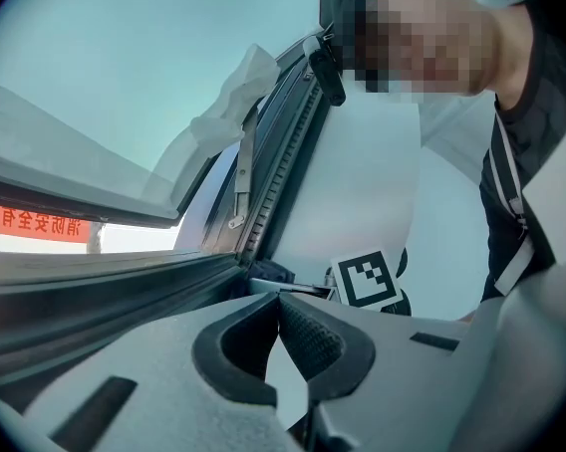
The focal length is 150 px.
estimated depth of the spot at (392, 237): 27.5 cm
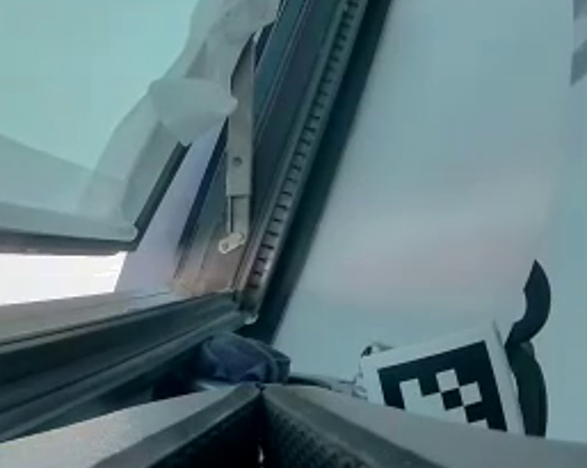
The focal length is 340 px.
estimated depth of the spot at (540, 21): 38.0 cm
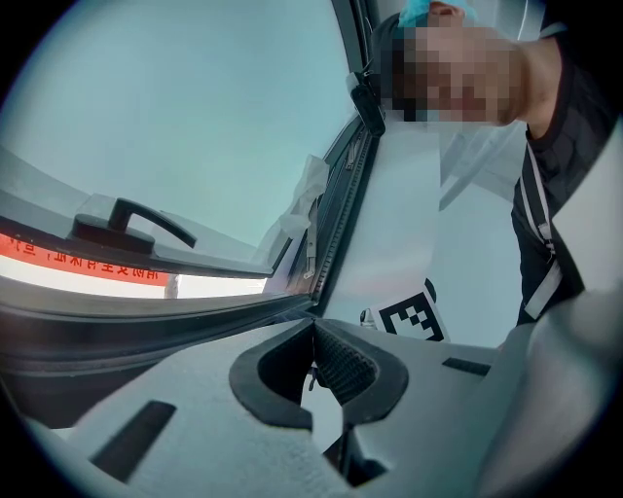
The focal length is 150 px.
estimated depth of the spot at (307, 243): 47.4 cm
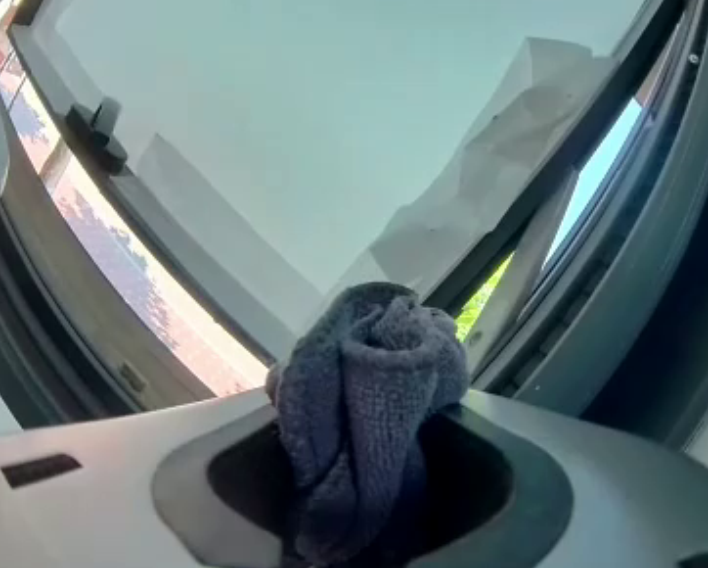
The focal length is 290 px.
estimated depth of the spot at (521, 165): 18.3 cm
